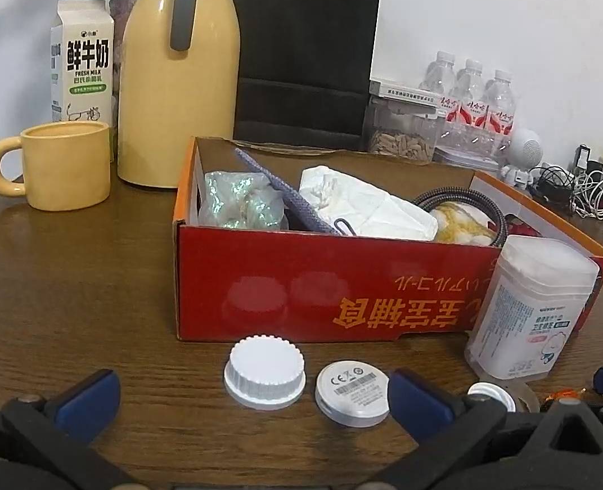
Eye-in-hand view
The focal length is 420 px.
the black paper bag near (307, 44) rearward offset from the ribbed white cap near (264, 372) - 352 mm.
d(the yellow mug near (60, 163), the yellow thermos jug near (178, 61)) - 158 mm.
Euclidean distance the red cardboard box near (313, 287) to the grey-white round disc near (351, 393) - 59 mm.
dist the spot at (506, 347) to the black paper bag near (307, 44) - 482 mm.
